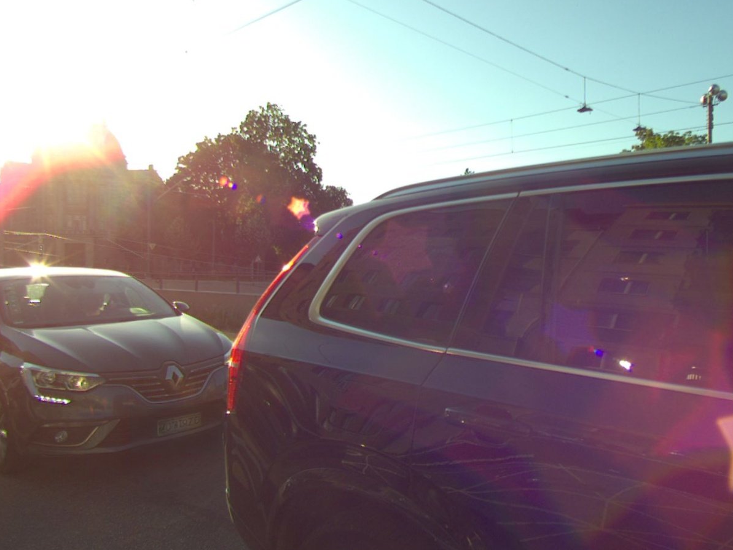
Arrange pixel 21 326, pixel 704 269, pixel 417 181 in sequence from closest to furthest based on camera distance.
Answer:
pixel 704 269 → pixel 417 181 → pixel 21 326

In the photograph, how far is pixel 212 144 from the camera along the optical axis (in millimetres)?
74762

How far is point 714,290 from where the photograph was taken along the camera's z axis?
1.35m

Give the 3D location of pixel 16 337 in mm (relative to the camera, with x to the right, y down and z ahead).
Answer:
(-2506, 433, 4605)

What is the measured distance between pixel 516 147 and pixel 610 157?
297mm

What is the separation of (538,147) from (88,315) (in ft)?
18.6

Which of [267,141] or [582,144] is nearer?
[582,144]

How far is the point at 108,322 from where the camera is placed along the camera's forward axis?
529 cm

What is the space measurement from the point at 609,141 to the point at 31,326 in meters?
4.81

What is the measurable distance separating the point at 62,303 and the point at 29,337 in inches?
104

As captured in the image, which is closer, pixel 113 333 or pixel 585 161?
pixel 585 161

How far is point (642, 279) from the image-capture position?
4.60 ft

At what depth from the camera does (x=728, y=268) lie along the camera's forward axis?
4.19 ft

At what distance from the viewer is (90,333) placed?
4.89 m

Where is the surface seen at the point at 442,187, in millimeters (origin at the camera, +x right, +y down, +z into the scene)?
(212, -237, 1688)

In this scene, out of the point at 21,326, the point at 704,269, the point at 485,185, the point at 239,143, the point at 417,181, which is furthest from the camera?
the point at 239,143

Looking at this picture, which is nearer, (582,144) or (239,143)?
(582,144)

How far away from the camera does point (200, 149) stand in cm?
7370

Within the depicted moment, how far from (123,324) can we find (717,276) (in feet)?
15.3

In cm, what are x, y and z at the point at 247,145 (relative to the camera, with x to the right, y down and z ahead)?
(-1369, -1469, 7251)

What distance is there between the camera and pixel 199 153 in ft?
242

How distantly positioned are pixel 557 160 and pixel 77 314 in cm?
686

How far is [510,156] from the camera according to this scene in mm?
1819
